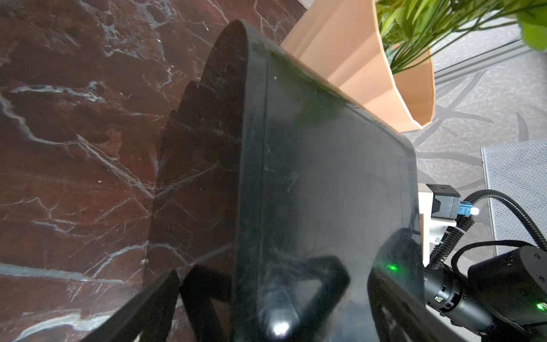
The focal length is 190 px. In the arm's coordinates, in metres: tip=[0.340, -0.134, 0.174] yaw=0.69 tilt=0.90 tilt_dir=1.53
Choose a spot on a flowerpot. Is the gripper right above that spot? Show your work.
Flowerpot: at (333, 39)
Where the gripper would land: (180, 236)
Offset right in the picture: about 0.089 m
Offset up in the picture: about 0.183 m
Picture right, in the arm's axes = (cos(yaw), sin(yaw)) = (cos(0.69), sin(0.69)) = (0.771, 0.637)
Picture up, in the arm's axes = (-sin(yaw), cos(yaw)) = (-0.637, 0.771)
Move = offset right * picture right + offset up * picture up = 0.089 * (0.771, 0.637) + 0.183 * (-0.637, 0.771) = (-0.048, 0.198) m
New position = tip + move = (0.340, -0.134) + (-0.048, 0.198) = (0.292, 0.064) m
Length of the move = sqrt((-0.048)^2 + 0.198^2) = 0.204 m
Lined up (within 0.02 m)? 0.204 >= 0.02, so no
